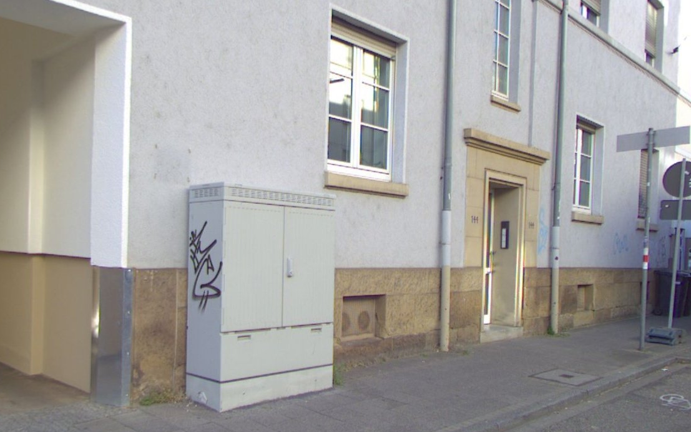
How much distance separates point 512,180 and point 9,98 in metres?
7.32

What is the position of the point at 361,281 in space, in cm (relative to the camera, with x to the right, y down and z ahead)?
(18, 73, 720)

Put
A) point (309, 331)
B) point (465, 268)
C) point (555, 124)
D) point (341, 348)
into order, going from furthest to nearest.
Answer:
point (555, 124)
point (465, 268)
point (341, 348)
point (309, 331)

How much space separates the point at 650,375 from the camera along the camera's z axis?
799cm

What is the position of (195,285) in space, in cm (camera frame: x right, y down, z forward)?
(-130, 58, 525)

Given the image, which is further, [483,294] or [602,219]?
[602,219]

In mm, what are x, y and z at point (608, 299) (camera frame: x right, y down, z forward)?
(5275, 1647, 13157)

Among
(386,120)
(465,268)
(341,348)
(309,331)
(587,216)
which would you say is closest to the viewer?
(309,331)

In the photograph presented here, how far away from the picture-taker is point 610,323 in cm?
1260

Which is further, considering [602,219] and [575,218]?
[602,219]

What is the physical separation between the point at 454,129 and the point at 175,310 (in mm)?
4854

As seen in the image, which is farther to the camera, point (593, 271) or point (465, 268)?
point (593, 271)

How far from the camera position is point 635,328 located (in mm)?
12040

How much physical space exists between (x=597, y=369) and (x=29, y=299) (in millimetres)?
6588

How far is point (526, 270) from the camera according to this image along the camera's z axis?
10.4 meters

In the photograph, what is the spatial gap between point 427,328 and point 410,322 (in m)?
0.41

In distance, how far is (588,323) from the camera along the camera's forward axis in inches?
486

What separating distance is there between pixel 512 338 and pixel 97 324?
665 cm

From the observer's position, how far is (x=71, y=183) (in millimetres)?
5564

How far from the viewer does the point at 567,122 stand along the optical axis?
38.3ft

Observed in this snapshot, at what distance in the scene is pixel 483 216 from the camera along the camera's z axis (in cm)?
939

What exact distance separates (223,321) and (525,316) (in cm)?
680

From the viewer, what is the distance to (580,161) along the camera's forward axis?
12684 mm
